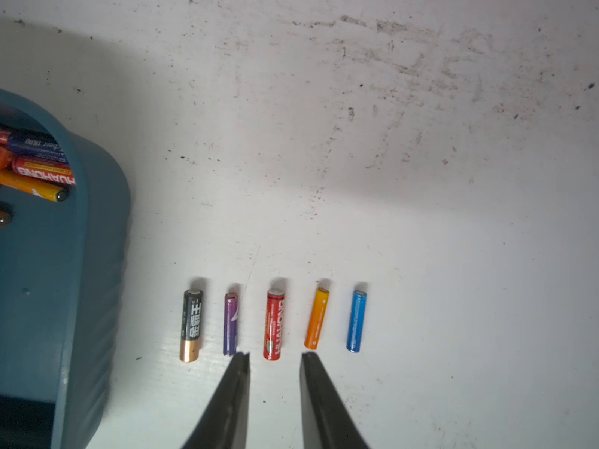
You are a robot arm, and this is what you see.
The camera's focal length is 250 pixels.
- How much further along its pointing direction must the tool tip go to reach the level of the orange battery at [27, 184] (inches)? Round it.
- 4 inches.
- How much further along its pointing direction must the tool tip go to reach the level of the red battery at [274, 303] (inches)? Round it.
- 3 inches.
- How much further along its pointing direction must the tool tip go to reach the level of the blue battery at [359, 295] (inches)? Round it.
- 3 inches.
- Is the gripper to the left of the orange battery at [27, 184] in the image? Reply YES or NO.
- NO.
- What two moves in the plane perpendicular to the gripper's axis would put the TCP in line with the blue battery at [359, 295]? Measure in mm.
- 67 millimeters right, then 41 millimeters down.
